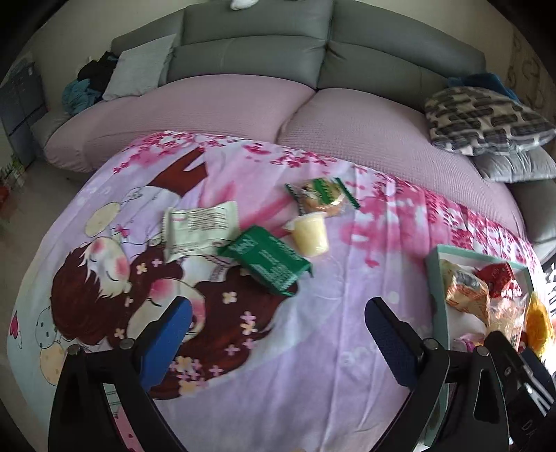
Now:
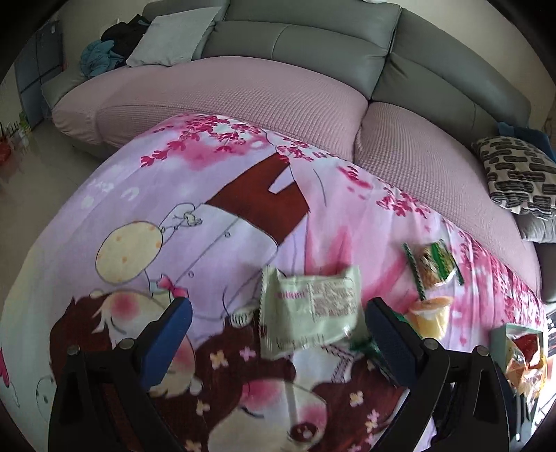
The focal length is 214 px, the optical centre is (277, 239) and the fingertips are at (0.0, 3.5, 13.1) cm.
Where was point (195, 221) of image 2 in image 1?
[139, 195]
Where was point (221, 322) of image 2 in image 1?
[145, 245]
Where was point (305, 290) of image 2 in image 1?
[187, 216]
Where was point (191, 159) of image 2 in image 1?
[143, 163]
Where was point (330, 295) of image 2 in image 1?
[204, 218]
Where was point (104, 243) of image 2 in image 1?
[90, 218]
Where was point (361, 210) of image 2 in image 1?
[252, 169]
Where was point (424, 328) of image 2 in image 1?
[301, 246]
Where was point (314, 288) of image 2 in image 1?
[193, 215]
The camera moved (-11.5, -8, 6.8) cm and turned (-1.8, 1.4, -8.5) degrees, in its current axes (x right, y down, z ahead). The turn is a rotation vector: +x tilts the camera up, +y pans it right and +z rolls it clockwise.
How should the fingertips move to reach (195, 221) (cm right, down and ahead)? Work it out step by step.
In image 1: (139, 195)
Lens distortion: too large to triangulate
Depth by eye ≈ 17.0 cm
Right of the camera ≈ -6.9 cm
Down from the camera ≈ -1.5 cm
From the fingertips = (right, down, depth) - fingertips = (-6.9, -1.5, 17.0) - (0.0, 3.5, 13.1) = (-6.9, -5.0, 3.9) cm
Between the fingers? no
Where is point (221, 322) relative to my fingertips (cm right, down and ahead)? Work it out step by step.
In image 1: (145, 245)
Lens distortion: too large to triangulate
Depth by eye ≈ 13.7 cm
Right of the camera ≈ -3.8 cm
Down from the camera ≈ 5.8 cm
From the fingertips = (right, down, depth) - fingertips = (-3.8, 5.8, 13.7) - (0.0, 3.5, 13.1) = (-3.8, 2.3, 0.6) cm
Between the fingers? no
